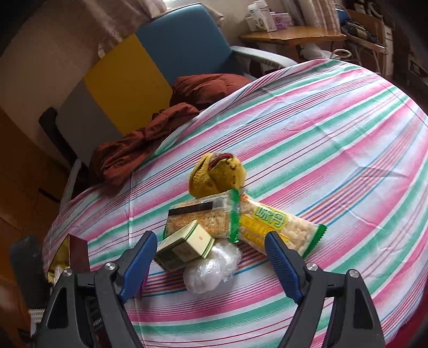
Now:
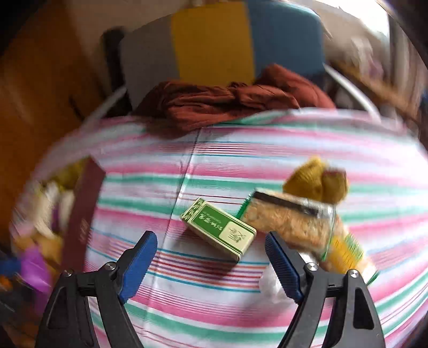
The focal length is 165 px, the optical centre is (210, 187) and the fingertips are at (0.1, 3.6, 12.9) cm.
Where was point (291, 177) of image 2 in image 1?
[190, 183]
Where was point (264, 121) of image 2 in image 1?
[172, 143]
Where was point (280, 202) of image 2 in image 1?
[183, 210]
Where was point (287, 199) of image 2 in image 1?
[188, 205]
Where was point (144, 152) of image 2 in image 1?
[103, 213]
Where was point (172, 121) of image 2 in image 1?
[109, 181]
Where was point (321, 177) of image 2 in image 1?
[208, 171]
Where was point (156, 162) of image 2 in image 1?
[111, 218]
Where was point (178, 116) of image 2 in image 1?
[110, 176]
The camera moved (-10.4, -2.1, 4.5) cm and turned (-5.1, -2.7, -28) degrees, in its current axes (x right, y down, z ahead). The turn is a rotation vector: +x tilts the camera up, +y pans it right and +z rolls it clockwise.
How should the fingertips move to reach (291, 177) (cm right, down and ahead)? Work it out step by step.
In image 1: (190, 183)
Lens distortion: too large to triangulate
Depth ~ 17.6 cm
Right of the camera ~ 9.5 cm
Down from the camera ~ -1.2 cm
Offset = (right, down, depth) - fingertips = (9.5, -1.2, 17.6) - (0.1, 3.6, 12.9) = (9.4, -4.8, 4.7) cm
Is that point where the fingertips would close? no
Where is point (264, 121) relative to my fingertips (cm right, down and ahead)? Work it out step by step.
In image 1: (172, 143)
Lens distortion: too large to triangulate
Depth ~ 27.8 cm
Right of the camera ~ 10.0 cm
Down from the camera ~ -12.2 cm
Offset = (right, down, depth) - fingertips = (10.0, -12.2, 27.8) - (0.1, 3.6, 12.9) = (9.9, -15.8, 14.9) cm
Is that point where the fingertips would close? no
